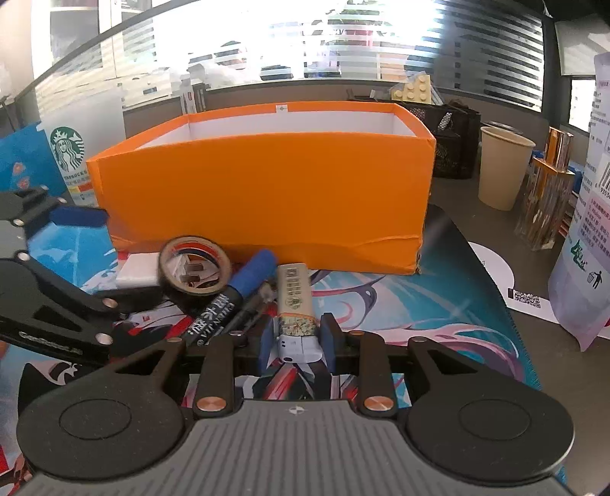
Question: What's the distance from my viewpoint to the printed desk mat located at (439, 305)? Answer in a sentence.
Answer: The distance between the camera and the printed desk mat located at (439, 305) comes out to 7.0 inches.

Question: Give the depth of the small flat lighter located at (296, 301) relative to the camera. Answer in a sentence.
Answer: The camera sees the small flat lighter located at (296, 301) at a depth of 6.5 inches.

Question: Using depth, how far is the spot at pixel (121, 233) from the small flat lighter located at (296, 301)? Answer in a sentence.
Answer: The real-world distance between the spot at pixel (121, 233) and the small flat lighter located at (296, 301) is approximately 7.5 inches.

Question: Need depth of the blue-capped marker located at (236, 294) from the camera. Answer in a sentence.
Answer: In this image, the depth of the blue-capped marker located at (236, 294) is roughly 6.6 inches.

